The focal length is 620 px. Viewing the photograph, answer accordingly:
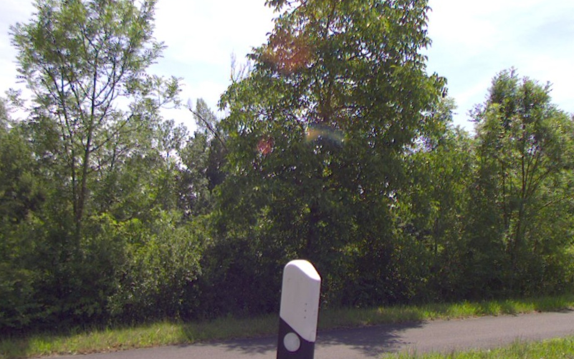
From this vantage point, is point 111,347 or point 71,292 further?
point 71,292

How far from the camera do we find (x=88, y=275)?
31.9 feet

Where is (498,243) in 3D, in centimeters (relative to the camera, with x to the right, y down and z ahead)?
(568, 167, 1716)

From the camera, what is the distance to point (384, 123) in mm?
12761

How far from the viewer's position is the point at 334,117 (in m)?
12.0

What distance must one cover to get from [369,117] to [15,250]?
290 inches

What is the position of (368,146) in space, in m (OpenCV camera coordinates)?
(1.70, -0.66, 13.55)

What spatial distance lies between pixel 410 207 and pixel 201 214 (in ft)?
14.6

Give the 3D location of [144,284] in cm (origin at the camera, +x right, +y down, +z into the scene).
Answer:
(-240, 169, 1018)

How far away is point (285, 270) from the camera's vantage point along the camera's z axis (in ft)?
39.0

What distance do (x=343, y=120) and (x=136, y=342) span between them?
5.78 m

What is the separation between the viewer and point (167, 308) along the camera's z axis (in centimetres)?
1087

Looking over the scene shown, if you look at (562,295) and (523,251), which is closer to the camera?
(562,295)

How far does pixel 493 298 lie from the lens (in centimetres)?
1463

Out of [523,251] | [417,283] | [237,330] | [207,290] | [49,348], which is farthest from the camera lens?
[523,251]

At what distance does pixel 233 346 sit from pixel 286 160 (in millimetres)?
3774

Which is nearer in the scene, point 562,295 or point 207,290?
point 207,290

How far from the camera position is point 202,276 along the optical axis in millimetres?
10766

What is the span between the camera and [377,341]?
9.00m

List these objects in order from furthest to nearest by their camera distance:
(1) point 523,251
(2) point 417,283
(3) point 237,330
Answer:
(1) point 523,251, (2) point 417,283, (3) point 237,330

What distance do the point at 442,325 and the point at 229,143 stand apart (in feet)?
15.7

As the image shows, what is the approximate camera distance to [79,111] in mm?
9879

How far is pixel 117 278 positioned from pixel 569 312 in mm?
9227
